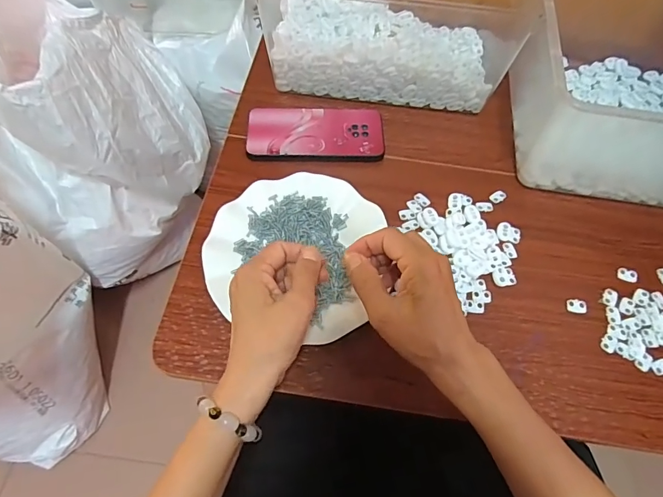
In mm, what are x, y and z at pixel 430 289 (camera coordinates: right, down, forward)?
(71, 29, 299)

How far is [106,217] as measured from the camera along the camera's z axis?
2.351 feet

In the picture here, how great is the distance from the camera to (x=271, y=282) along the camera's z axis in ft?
1.061

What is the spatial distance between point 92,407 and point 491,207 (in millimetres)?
777

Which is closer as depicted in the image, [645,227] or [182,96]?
[645,227]

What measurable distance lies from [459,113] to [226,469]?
1.579ft

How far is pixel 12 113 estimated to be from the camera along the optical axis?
55.2 cm

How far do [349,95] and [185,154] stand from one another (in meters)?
0.351

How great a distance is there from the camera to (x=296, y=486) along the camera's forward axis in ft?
1.482

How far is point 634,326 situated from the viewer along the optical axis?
1.355 ft

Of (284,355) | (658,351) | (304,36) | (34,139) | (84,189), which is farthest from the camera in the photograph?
(84,189)

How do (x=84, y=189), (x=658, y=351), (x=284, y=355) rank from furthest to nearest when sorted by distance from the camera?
(x=84, y=189)
(x=658, y=351)
(x=284, y=355)

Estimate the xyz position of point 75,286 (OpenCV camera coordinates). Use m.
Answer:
(-0.455, 0.067, 0.742)

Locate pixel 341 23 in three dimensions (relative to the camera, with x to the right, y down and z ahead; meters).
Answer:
(0.013, -0.301, 0.561)

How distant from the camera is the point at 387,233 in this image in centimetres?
33.1

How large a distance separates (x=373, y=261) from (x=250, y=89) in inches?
13.16

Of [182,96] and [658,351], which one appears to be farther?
[182,96]

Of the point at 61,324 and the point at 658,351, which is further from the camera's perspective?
the point at 61,324

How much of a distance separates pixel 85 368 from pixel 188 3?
0.744 m

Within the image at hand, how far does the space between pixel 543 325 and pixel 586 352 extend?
45 millimetres

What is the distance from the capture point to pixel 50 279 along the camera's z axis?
0.685 m

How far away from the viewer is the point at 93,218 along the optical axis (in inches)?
28.11

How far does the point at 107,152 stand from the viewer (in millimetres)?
634
